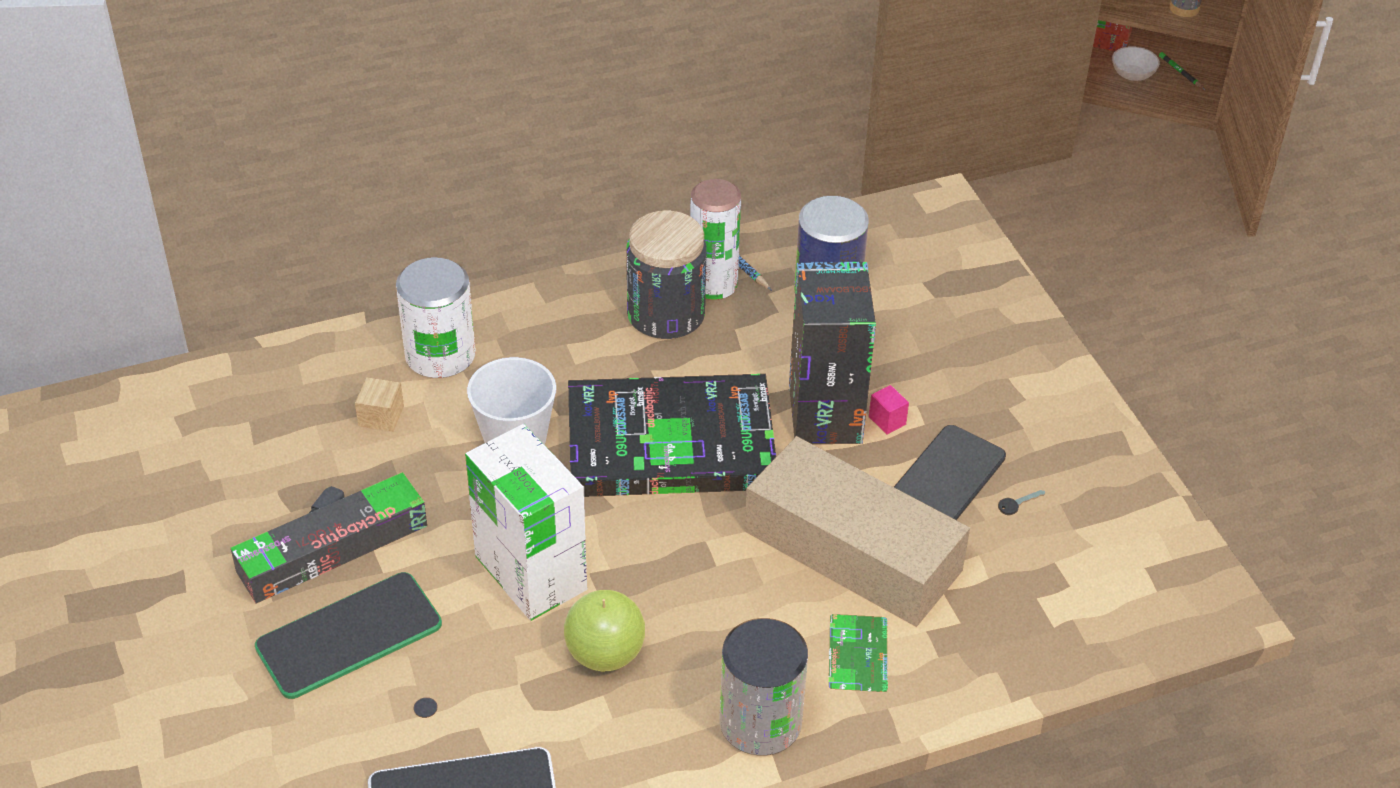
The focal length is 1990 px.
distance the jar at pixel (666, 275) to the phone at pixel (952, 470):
0.36 meters
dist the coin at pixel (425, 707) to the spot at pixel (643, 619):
0.21 meters
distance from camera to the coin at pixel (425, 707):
1.79 meters
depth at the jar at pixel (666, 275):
2.05 meters
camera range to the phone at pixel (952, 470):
1.99 meters
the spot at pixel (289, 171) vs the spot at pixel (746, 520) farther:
The spot at pixel (289, 171)
